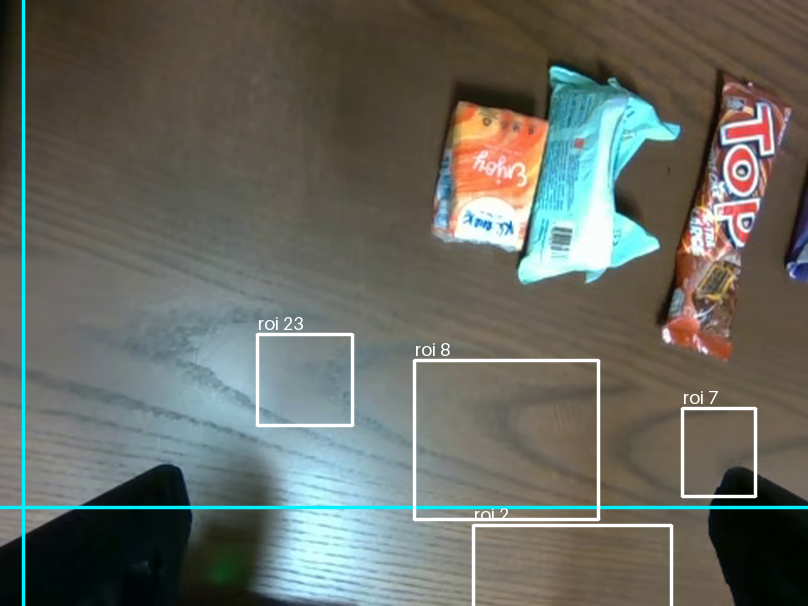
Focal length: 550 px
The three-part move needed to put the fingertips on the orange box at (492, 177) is 2.4 cm right, 0.3 cm up and 22.6 cm forward.
